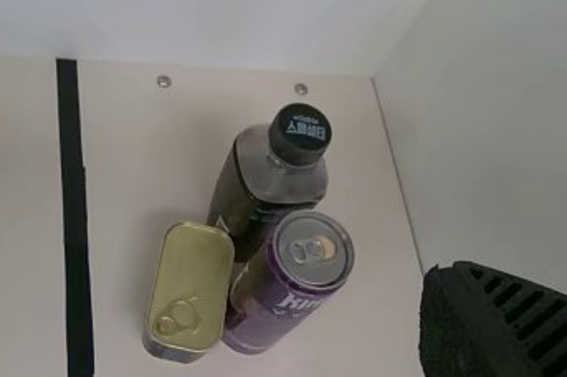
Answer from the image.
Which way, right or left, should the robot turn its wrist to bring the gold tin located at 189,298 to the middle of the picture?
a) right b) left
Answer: b
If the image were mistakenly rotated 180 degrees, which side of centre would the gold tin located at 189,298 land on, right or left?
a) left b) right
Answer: b
